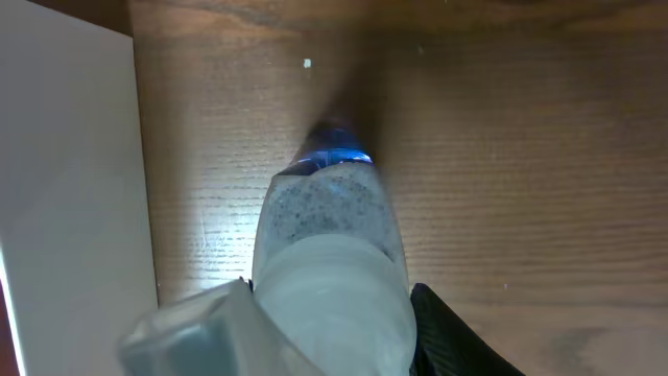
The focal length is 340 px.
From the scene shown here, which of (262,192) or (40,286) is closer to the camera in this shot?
(40,286)

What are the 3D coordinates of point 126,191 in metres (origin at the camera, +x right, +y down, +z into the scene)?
(-0.108, 0.003, 0.178)

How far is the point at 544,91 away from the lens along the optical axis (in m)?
0.185

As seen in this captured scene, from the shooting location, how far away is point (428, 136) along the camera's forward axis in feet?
0.624

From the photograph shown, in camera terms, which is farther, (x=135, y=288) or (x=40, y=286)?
(x=135, y=288)

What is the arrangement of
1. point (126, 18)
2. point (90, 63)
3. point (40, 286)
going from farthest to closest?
point (126, 18) → point (90, 63) → point (40, 286)

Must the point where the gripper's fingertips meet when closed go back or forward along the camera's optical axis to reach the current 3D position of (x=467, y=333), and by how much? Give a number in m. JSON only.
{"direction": "back", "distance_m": 0.028}

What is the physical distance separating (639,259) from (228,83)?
268mm

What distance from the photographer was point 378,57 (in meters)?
0.181

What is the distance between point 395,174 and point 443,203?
34mm

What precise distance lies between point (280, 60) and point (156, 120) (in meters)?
0.077

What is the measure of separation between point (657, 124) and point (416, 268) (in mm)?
158

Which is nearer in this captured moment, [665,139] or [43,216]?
[43,216]

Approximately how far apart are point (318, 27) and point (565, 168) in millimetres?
161

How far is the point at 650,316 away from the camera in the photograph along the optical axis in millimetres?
217

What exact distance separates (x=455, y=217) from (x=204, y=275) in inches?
6.16

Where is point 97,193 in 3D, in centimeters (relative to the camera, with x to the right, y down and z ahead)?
(-10.8, 0.3, 15.5)

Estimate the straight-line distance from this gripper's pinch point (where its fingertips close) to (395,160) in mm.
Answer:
116

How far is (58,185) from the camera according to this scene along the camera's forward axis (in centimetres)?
13.2

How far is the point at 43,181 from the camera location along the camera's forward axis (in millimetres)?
125

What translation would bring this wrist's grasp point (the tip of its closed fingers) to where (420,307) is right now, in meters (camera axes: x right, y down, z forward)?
(0.021, -0.007, -0.016)

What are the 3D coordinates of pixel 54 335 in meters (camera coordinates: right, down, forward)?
(-0.108, 0.058, 0.131)

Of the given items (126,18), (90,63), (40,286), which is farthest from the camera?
(126,18)

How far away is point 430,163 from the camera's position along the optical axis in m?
0.193

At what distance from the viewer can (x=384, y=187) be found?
0.196 m

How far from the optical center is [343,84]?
0.602 ft

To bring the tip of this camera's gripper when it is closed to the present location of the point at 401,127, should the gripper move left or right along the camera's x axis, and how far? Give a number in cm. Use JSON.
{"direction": "right", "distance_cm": 3.9}
